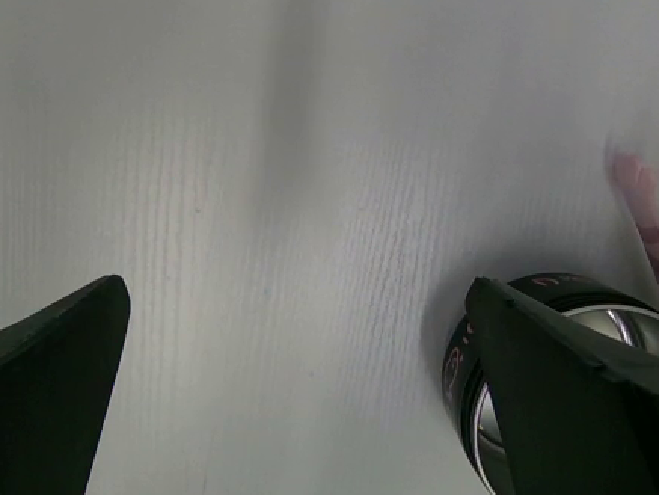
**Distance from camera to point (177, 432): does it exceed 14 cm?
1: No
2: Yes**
2

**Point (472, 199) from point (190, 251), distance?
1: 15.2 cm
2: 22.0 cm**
1

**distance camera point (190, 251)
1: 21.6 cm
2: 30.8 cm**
2

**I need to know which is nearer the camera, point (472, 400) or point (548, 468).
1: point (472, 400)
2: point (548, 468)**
2

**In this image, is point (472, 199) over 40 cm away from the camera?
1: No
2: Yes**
1

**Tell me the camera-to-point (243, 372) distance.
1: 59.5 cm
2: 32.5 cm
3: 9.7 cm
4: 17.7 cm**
2

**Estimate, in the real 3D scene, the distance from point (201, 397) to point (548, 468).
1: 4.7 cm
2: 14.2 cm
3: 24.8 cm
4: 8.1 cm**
3

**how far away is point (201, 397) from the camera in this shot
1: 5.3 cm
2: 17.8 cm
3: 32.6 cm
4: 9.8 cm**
3

